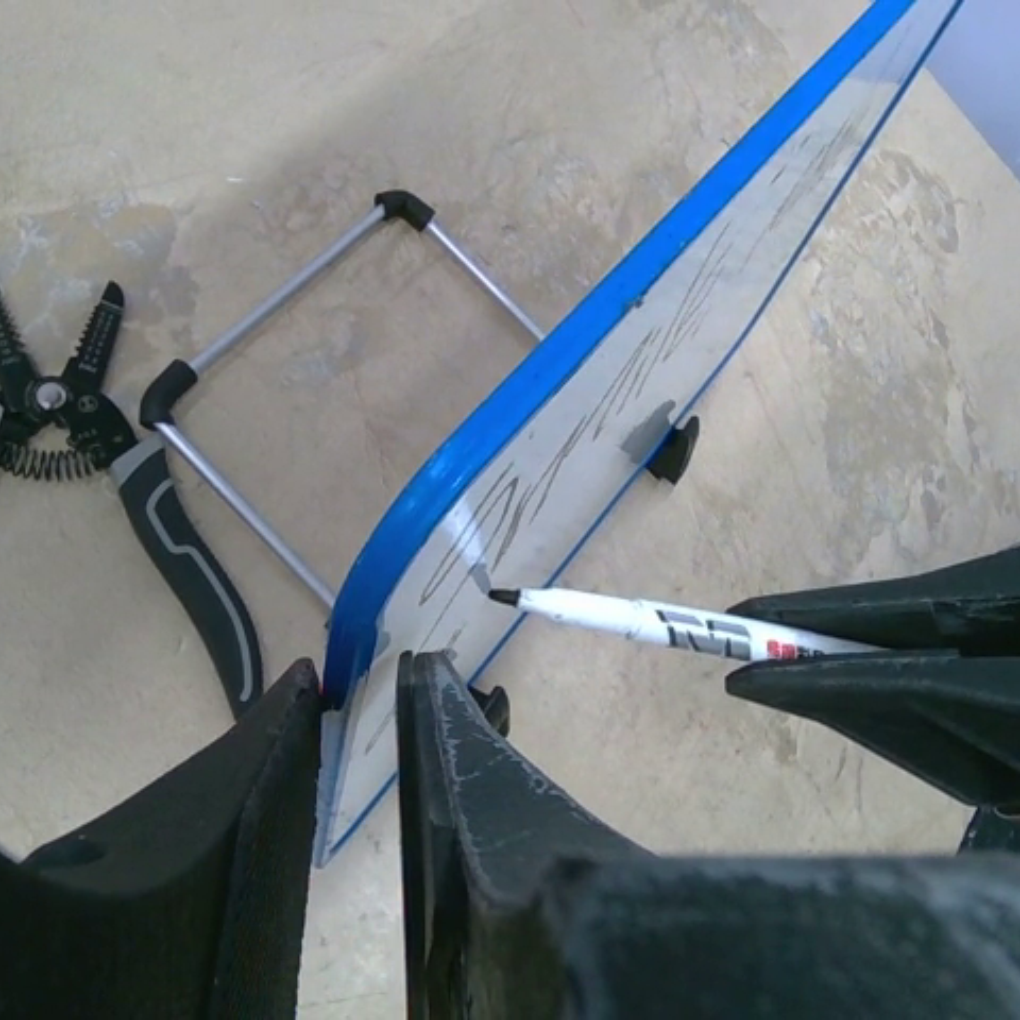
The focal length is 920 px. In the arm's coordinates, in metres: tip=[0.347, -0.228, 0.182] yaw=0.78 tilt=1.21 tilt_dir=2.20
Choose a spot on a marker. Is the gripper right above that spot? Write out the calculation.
Marker: at (704, 632)
Spot straight below the gripper: (204, 754)
Offset right in the picture ≈ 0.082 m
Offset up in the picture ≈ 0.016 m
Picture right, in the arm's axes = (cos(yaw), sin(yaw)) = (cos(0.78), sin(0.78)) = (0.711, 0.703)
Picture up, in the arm's axes = (-sin(yaw), cos(yaw)) = (-0.703, 0.711)
Move = offset right × picture right + offset up × picture up = 0.082 × (0.711, 0.703) + 0.016 × (-0.703, 0.711) = (0.047, 0.069) m
Goal = tip + move = (0.347, -0.228) + (0.047, 0.069) = (0.394, -0.159) m
Distance to move = √(0.047² + 0.069²) = 0.083 m
Lined up (within 0.02 m)? 0.083 ≥ 0.02, so no
